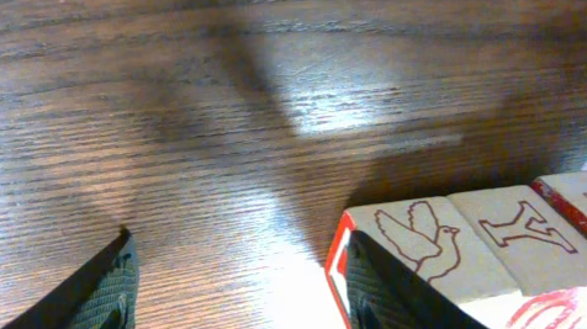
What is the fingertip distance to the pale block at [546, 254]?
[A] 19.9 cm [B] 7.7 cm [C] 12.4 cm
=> B
